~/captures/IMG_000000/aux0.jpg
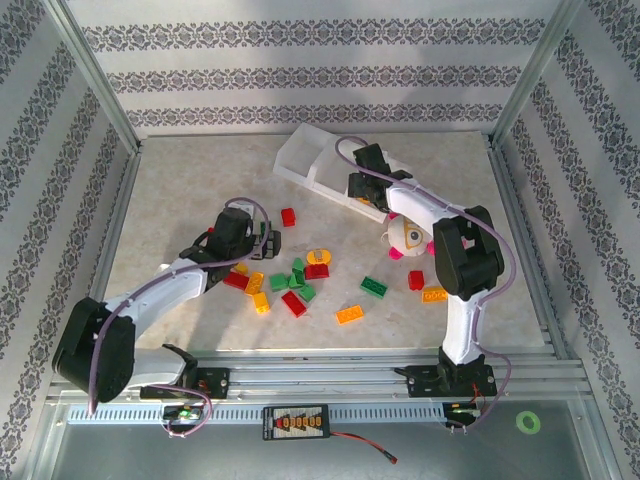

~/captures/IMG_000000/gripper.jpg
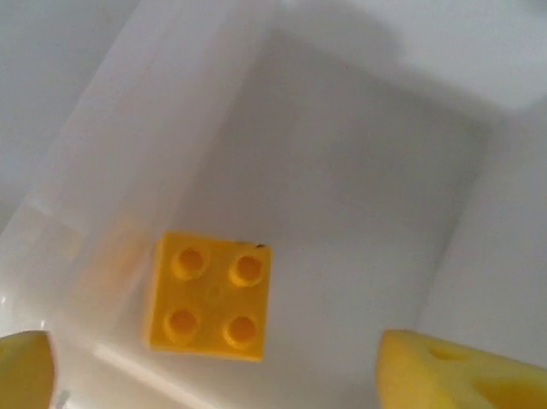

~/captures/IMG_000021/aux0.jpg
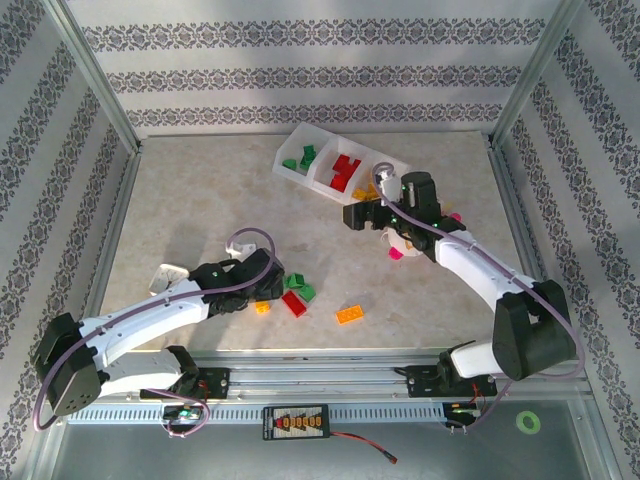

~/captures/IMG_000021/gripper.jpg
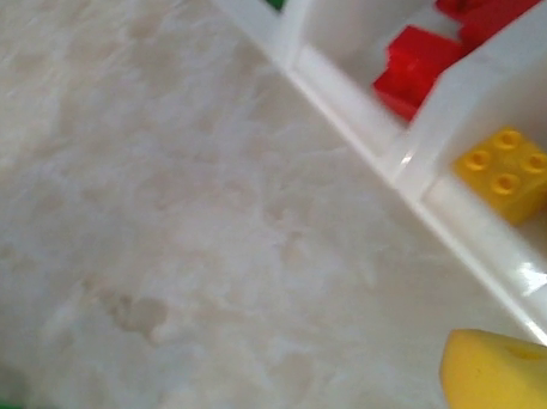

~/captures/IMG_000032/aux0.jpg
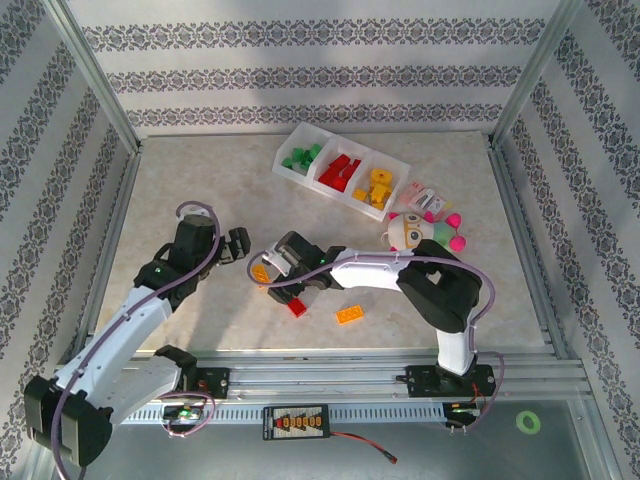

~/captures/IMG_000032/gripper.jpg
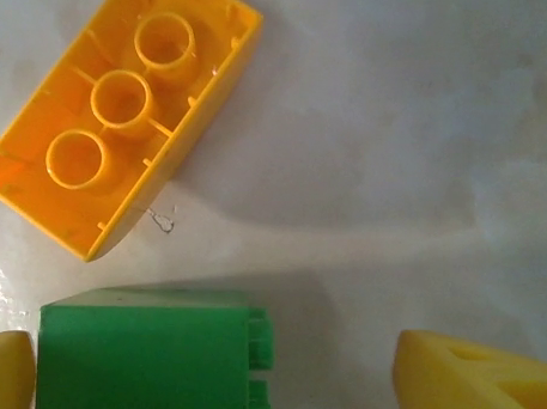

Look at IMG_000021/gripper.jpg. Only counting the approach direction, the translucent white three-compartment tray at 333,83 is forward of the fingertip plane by twenty centimetres.
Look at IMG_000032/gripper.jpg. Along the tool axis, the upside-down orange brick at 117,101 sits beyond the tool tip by three centimetres.
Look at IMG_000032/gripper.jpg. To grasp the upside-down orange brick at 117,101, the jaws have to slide left.
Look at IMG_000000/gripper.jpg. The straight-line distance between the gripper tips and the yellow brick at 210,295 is four centimetres.
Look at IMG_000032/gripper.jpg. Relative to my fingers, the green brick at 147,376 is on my left.
